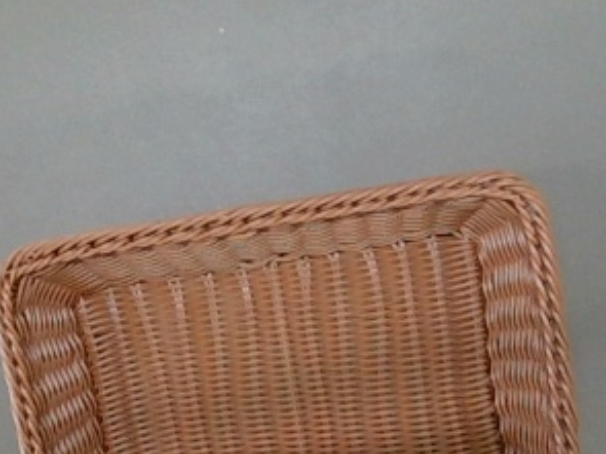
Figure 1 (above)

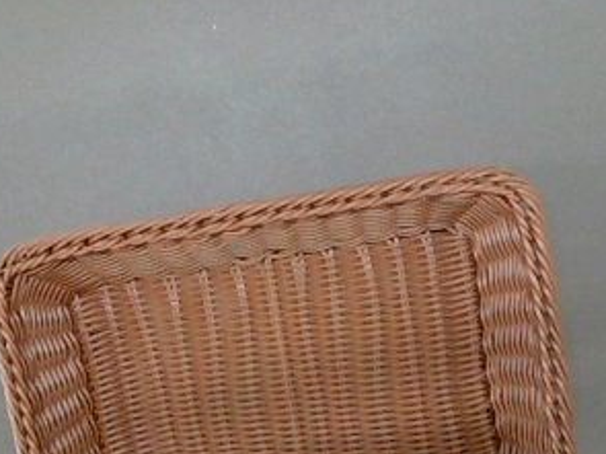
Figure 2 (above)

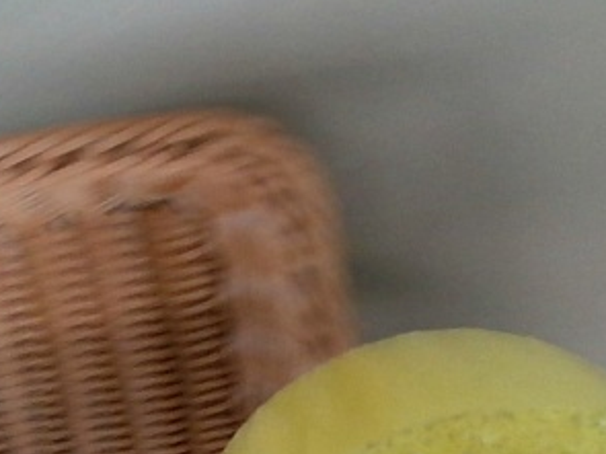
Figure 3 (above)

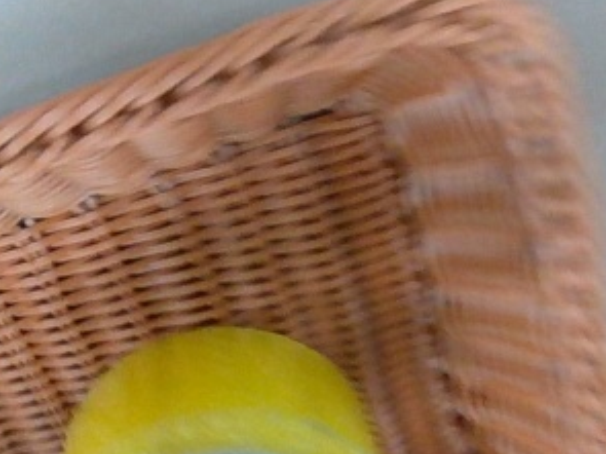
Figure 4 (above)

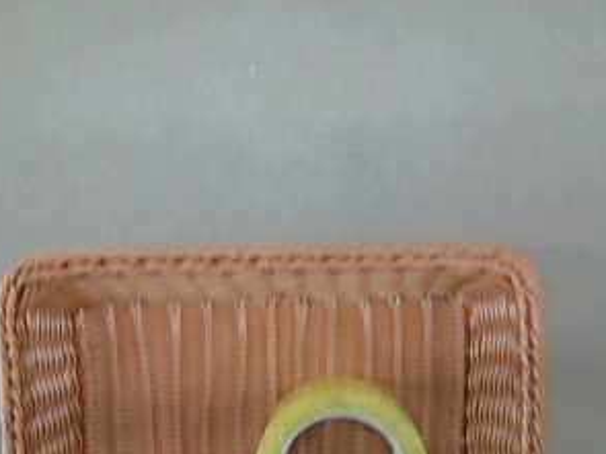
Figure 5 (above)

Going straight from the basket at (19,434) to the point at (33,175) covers 17.9 cm.
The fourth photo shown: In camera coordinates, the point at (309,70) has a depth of 19.2 cm.
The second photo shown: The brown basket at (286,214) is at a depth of 48.5 cm.
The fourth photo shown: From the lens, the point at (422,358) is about 28.7 cm away.
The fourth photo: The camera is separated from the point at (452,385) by 29.3 cm.
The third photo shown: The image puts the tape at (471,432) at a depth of 10.7 cm.
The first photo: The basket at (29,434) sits 48.2 cm from the camera.
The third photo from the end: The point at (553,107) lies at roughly 29.3 cm from the camera.
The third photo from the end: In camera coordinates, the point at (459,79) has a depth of 28.5 cm.
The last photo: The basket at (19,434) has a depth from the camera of 49.1 cm.
